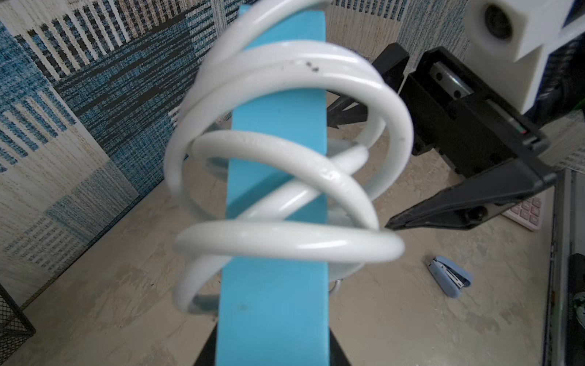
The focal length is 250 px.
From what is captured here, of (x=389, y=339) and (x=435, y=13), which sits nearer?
(x=389, y=339)

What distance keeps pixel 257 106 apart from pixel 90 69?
1.354ft

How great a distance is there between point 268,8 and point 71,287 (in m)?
0.54

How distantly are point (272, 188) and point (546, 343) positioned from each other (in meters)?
0.55

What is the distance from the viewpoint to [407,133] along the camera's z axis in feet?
0.27

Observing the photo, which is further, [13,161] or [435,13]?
[435,13]

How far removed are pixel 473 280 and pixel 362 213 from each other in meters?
0.49

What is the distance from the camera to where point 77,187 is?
38.3 centimetres

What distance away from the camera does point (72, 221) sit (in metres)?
0.40

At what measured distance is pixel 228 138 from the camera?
69mm

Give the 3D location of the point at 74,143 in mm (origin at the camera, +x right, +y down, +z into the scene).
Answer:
(-341, -57, 357)

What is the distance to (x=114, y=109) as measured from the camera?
394 millimetres

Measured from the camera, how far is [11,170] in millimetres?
299

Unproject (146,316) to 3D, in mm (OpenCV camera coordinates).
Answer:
(-239, 204, 378)

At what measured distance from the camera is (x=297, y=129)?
0.08 meters

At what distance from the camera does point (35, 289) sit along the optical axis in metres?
0.38

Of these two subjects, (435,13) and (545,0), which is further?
(435,13)
